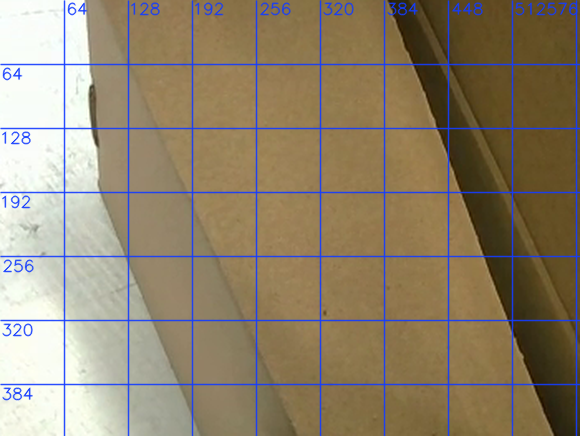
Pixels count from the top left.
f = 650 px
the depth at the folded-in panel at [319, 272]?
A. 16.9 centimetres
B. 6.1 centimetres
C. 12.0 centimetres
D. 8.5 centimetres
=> C
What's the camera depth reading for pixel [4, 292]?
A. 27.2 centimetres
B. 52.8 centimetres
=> A
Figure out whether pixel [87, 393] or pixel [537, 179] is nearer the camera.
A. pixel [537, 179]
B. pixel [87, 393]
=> A
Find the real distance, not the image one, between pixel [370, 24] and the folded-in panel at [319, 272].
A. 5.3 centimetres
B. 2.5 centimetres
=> A
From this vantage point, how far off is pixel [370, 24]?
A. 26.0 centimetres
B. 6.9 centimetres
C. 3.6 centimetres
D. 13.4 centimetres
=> D
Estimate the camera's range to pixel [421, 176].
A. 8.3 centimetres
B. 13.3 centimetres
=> B
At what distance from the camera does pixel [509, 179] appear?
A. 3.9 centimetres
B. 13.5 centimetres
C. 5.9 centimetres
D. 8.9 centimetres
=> B
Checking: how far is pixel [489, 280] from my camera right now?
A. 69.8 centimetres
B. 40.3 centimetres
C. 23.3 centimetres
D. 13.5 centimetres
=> D
